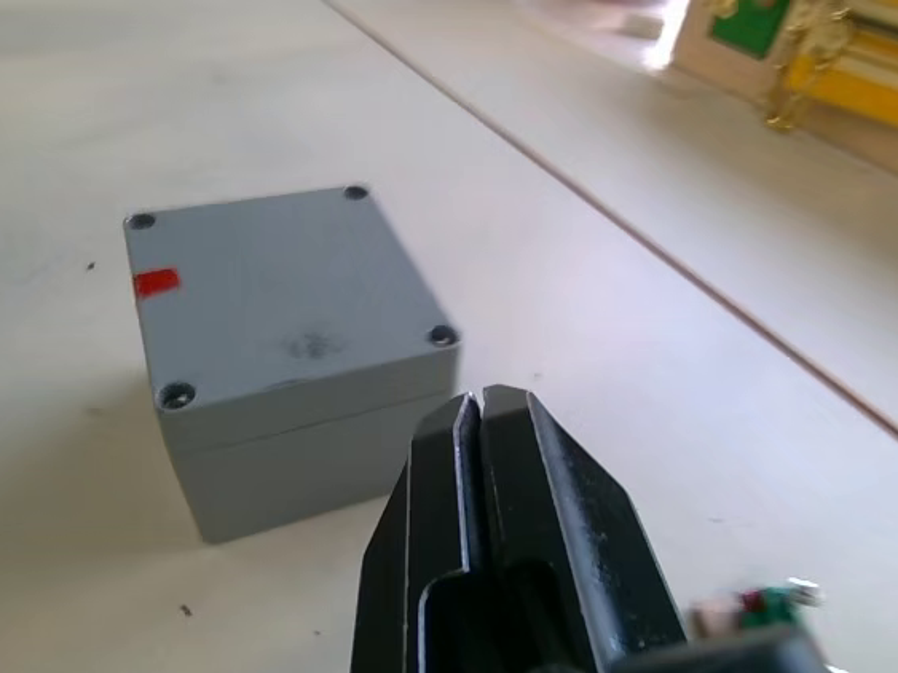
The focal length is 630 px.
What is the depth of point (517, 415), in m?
0.080
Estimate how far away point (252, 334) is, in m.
0.134
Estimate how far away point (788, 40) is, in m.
0.313
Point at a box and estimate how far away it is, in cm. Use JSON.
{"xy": [302, 346], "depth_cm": 13.3}
